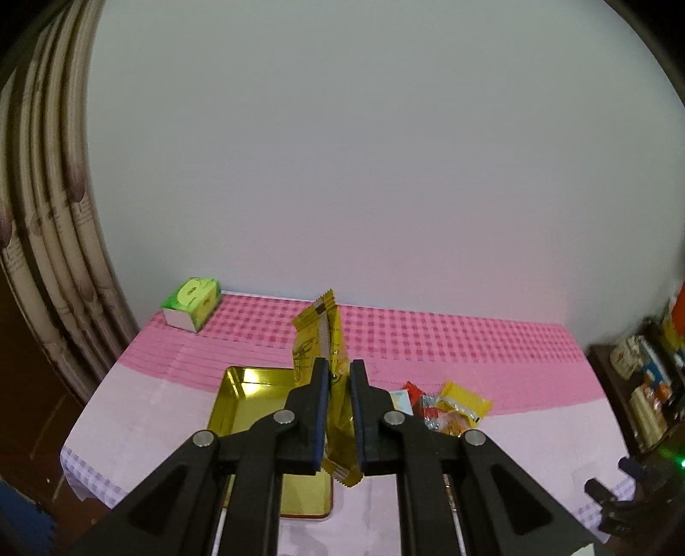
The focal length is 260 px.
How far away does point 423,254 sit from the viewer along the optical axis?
1.819 ft

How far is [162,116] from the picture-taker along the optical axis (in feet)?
1.356

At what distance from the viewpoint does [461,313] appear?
0.627 metres

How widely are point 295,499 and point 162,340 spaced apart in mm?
448

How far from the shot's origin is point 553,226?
0.461 m

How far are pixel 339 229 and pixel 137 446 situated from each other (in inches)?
22.89

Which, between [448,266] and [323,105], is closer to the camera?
[323,105]

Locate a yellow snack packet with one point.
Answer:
(322, 338)

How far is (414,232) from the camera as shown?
0.529 meters

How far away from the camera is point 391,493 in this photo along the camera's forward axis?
28.8cm

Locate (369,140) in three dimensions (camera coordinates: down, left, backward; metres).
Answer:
(-0.294, -0.062, -0.435)

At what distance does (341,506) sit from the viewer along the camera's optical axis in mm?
273

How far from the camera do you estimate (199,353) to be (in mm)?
485

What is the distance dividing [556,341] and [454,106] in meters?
0.653

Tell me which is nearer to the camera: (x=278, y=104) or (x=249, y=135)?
(x=278, y=104)

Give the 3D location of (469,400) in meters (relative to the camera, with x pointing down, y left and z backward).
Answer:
(0.187, -0.235, -0.396)

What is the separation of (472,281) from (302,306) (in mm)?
418
